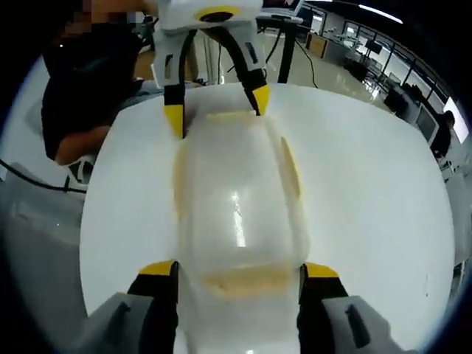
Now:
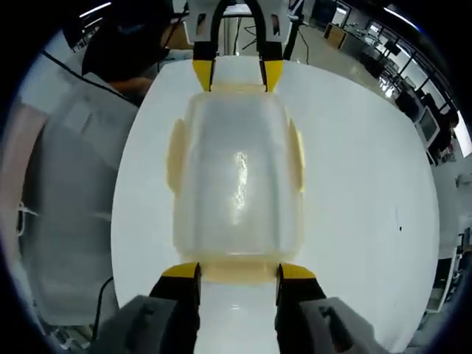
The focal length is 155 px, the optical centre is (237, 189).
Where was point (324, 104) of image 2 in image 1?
[366, 168]
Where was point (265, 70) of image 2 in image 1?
moved
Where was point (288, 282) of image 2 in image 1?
on the gripper
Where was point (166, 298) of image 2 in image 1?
on the gripper
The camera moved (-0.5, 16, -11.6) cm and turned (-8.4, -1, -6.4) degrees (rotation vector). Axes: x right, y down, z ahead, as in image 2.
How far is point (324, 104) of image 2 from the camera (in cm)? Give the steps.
Same point in image 1: (366, 168)
Lens distortion: too large to triangulate
Depth: about 27.4 cm
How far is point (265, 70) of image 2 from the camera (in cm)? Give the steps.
Same point in image 1: it moved, so can't triangulate
Depth: about 12.6 cm
